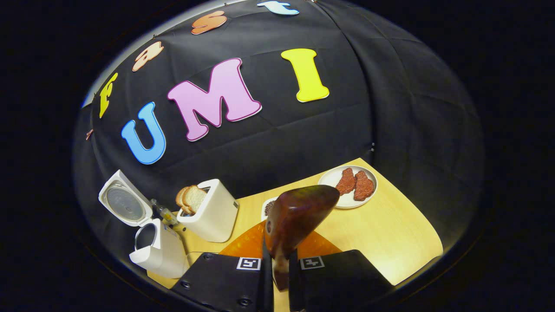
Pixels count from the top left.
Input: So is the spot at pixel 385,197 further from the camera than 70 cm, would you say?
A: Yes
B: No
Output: B
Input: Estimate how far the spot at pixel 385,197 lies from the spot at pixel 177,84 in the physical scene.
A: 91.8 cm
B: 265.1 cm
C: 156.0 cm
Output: A
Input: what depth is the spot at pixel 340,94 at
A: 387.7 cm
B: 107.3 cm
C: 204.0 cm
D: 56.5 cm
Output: D
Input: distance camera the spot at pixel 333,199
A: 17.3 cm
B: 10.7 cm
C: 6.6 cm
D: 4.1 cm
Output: C
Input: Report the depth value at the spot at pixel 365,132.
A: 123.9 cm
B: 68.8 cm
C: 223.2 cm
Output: B
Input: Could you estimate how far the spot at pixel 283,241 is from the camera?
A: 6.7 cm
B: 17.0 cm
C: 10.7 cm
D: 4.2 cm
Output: A
